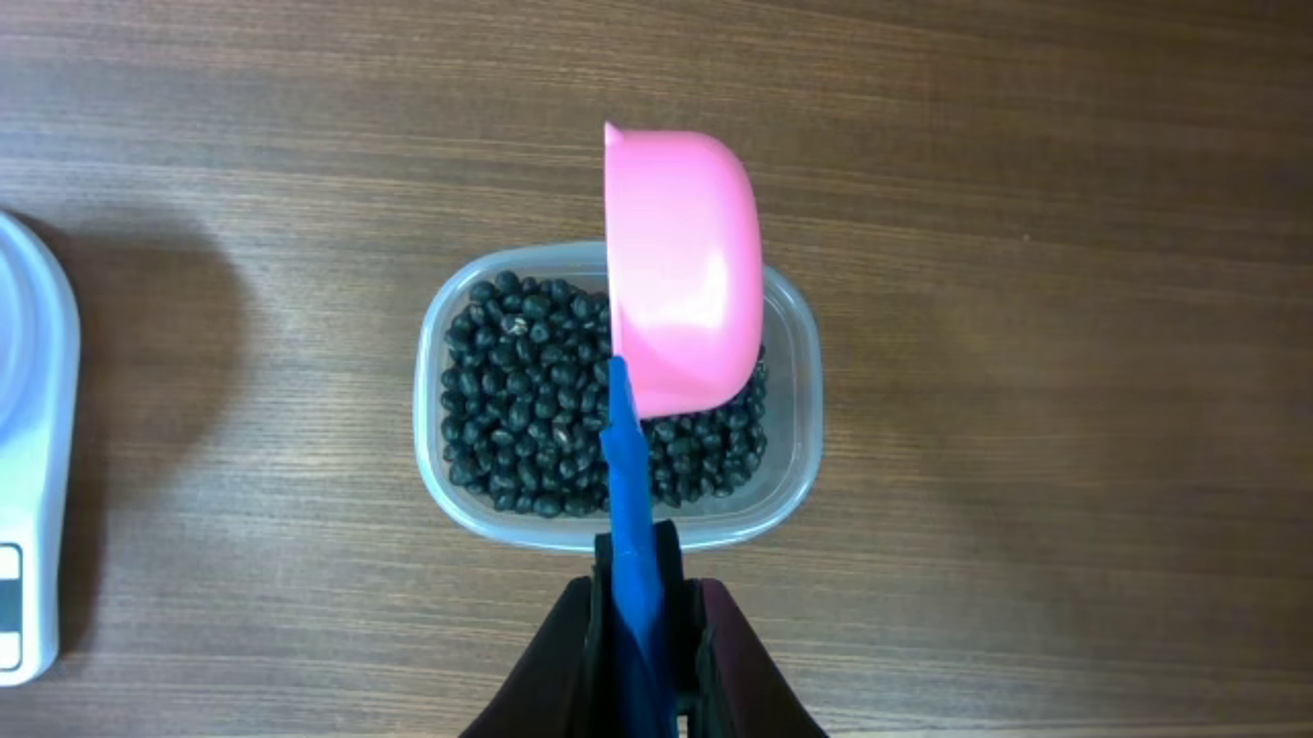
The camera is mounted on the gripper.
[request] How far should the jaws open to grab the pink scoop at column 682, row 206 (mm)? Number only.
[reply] 32
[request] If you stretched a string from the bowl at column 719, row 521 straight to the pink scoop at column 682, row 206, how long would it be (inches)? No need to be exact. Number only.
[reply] 6
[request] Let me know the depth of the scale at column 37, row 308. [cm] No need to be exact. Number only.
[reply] 29
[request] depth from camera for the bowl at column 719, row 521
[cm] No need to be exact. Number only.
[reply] 26
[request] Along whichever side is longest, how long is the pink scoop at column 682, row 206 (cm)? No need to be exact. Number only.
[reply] 6
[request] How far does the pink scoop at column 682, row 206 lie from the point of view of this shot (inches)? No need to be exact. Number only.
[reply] 5
